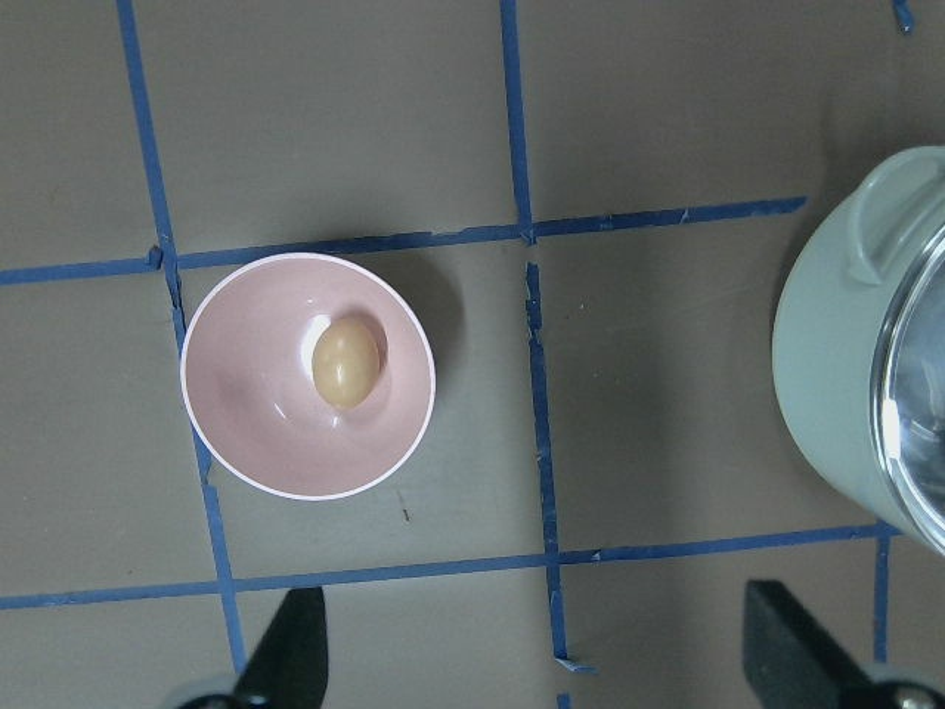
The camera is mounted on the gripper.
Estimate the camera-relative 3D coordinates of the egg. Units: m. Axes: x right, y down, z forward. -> -0.083, 0.003, 0.429
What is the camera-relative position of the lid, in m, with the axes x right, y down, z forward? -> 0.212, -0.024, 0.330
